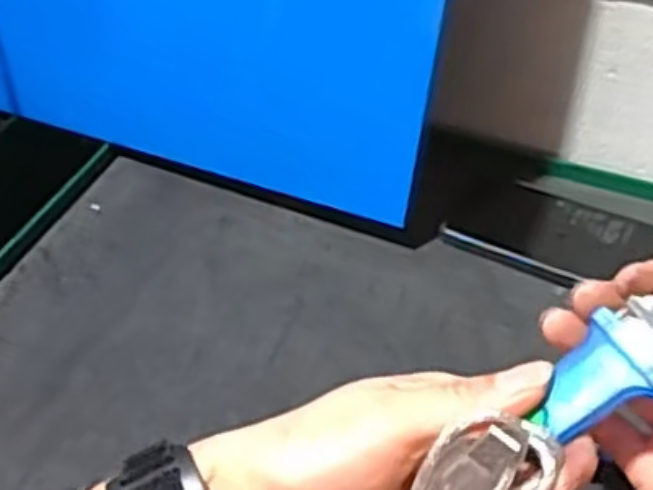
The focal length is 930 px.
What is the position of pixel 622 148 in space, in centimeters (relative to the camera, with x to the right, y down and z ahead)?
(19.6, -6.4, 66.5)

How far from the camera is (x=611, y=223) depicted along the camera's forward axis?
2.070ft

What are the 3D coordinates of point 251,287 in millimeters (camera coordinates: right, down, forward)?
(-48, 27, 570)

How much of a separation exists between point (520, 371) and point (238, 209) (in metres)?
0.323

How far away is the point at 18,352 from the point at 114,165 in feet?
0.608

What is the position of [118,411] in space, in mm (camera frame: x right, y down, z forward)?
(-114, 90, 488)

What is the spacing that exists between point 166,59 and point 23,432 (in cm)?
40.9

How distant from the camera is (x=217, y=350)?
20.75 inches

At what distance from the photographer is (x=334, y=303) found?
0.564 m

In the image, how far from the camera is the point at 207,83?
2.641 feet

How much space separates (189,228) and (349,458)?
1.009 feet

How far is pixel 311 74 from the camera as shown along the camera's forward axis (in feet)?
2.760

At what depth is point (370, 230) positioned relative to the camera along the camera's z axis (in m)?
0.624

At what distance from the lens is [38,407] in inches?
18.93

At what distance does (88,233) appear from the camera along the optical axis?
1.952 ft

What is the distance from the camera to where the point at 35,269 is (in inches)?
22.03
